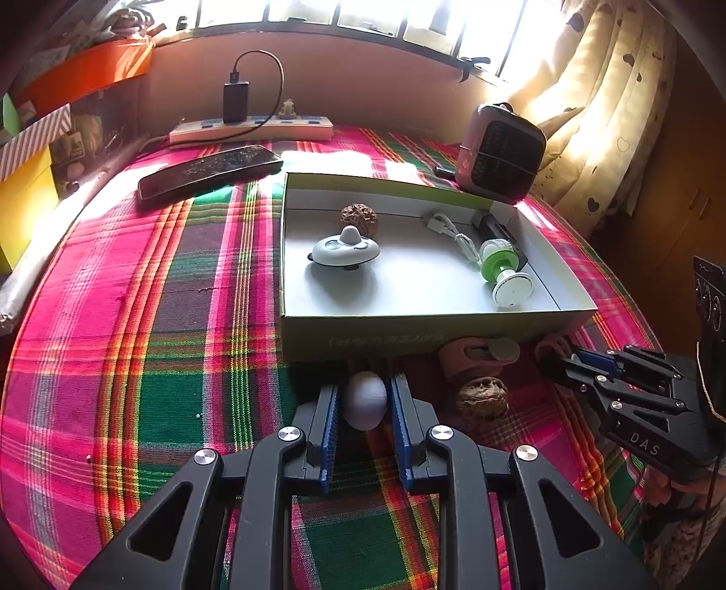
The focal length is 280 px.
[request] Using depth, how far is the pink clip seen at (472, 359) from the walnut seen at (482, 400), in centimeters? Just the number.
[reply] 2.7
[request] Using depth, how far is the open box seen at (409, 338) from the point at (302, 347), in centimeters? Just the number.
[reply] 5.0
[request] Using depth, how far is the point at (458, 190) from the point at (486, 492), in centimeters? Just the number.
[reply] 36.1
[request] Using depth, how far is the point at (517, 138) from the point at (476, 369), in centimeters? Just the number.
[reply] 31.4
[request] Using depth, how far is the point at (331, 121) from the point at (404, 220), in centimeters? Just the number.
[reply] 40.3
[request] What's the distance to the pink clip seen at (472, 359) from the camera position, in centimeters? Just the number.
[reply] 13.8
